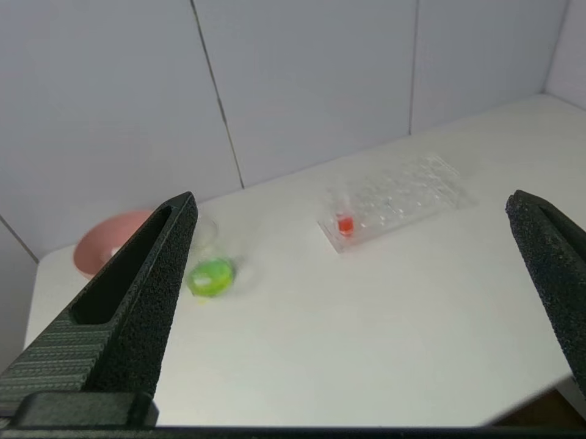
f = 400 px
From where this photo was taken, how far away is the spot at column 553, row 401? Reply in plain English.
Approximately 457 mm.
Give the depth of the spot at column 358, row 152 relative to the camera. Reply in plain English.
It's about 844 mm away.
how far away is the spot at column 32, row 76 from the camera in this shot
Reply in plain English.
About 574 mm.
I'd like the distance from the camera to the spot at column 571, row 396. Reply in plain English.
About 453 mm from the camera.
Determine whether the spot at column 459, row 79 is positioned farther from the camera than the spot at column 229, row 123. Return a boolean.
true
Depth estimate for the spot at column 381, row 207, please. Reply in plain English.
I'd say 708 mm.
Q: distance between the spot at column 571, row 396 and the spot at column 381, row 207? Reply in plain English.
They're about 390 mm apart.
